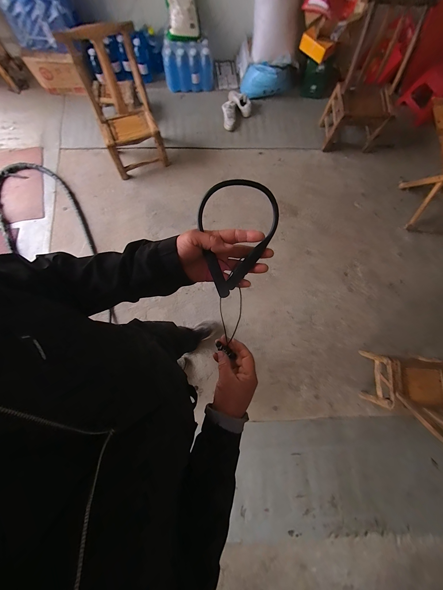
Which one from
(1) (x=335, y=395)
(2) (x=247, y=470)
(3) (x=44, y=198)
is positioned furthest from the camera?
(3) (x=44, y=198)

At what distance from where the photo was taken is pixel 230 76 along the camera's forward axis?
1.942 m

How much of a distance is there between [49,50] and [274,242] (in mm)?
2221

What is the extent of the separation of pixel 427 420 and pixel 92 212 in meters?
2.454

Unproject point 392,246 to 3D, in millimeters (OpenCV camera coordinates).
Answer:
(1292, -366, 1681)

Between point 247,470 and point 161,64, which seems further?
point 161,64

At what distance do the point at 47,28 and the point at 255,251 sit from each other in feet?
7.922

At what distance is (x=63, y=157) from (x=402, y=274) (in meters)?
2.825

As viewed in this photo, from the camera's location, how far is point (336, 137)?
1775 mm

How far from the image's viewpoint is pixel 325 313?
5.223 ft

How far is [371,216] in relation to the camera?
170.5 centimetres

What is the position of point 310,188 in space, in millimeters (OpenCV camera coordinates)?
(707, -847, 1770)

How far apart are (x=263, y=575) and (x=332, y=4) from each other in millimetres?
3516

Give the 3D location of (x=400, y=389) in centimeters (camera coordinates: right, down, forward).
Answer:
(96.3, 50.8, 119.7)

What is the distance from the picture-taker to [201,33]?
1563 millimetres

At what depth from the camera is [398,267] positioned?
1658 millimetres

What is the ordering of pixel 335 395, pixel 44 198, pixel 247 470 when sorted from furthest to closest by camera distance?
pixel 44 198 > pixel 335 395 > pixel 247 470

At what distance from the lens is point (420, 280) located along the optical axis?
1629 millimetres

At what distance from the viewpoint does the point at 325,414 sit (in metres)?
1.446

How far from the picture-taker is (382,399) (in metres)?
1.309

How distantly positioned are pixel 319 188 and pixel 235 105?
97.6cm

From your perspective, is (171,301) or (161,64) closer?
(171,301)

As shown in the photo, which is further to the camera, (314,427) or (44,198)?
(44,198)
